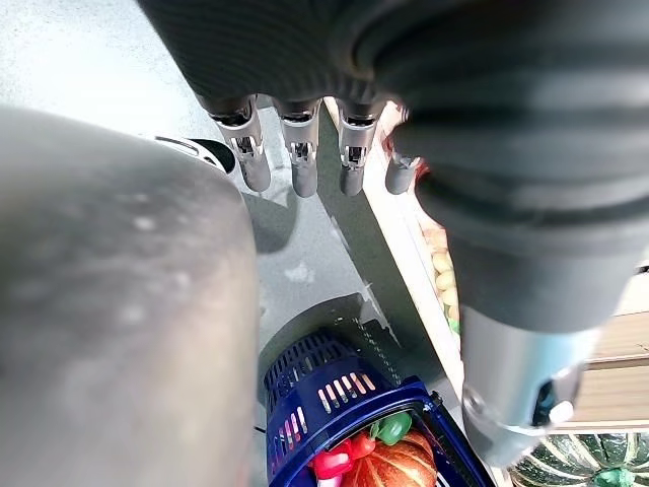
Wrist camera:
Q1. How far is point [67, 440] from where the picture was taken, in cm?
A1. It's roughly 7.1 cm from the lens.

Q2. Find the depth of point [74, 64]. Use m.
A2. Approximately 0.530 m.

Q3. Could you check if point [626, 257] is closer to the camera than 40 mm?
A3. No

